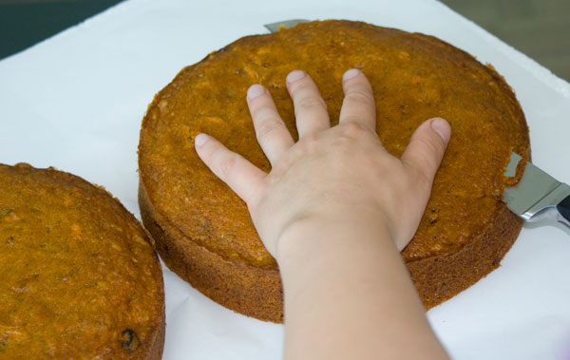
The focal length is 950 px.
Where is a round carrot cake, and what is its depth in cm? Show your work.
Location: (401, 106)
Edge pixels: (142, 172), (526, 138)
Apparent span = √((526 − 142)² + (172 − 138)²) = 386 px
Real span ≈ 22.5 cm
Depth = focal length × real span / apparent span = 950 × 22.5 / 386 = 55.4 cm
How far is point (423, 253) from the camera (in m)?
0.514
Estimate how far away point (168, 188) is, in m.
0.548
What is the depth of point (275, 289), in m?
0.524
